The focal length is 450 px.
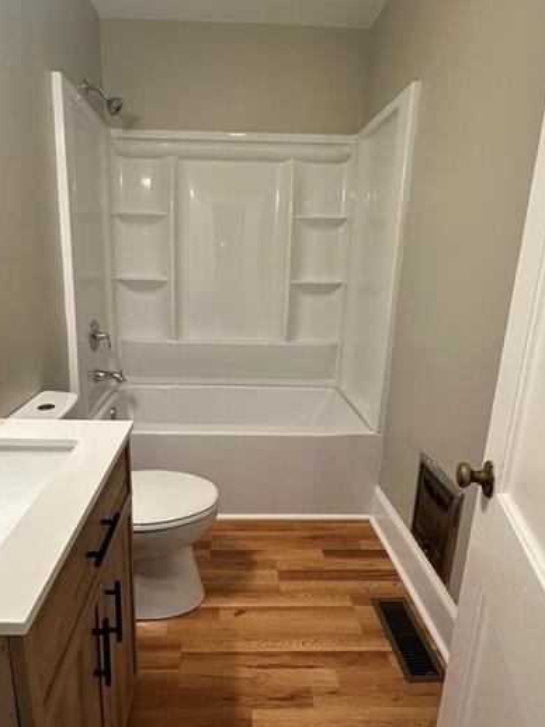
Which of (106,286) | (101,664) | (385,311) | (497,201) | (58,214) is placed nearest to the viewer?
(101,664)

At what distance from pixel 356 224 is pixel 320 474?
1.53 meters

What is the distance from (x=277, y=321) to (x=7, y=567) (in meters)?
2.49

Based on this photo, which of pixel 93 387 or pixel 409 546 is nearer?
pixel 409 546

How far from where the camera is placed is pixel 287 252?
286 cm

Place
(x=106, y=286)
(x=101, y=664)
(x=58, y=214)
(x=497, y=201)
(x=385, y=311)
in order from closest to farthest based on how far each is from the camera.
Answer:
1. (x=101, y=664)
2. (x=497, y=201)
3. (x=58, y=214)
4. (x=385, y=311)
5. (x=106, y=286)

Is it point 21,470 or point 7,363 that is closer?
point 21,470

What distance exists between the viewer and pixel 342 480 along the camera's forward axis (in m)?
2.29

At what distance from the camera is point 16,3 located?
55.5 inches

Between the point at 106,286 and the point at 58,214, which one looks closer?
the point at 58,214

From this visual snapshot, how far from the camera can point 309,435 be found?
222 centimetres

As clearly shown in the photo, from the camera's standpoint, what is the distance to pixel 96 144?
2336 millimetres

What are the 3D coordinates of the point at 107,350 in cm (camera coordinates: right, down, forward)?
(-101, -8, 262)

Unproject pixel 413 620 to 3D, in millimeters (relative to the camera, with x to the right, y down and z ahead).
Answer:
(513, 952, 1720)

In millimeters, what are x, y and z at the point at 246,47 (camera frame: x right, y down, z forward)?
(-157, -1777, 2476)

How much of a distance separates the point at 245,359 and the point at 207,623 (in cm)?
171

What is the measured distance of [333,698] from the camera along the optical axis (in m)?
1.40

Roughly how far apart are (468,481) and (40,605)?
0.71 m

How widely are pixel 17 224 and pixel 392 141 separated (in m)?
1.72

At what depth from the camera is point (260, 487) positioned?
2.24 metres

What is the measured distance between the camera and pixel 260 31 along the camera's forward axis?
2.46 metres

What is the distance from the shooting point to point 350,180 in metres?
2.82

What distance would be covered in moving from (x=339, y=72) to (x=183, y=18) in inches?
35.9
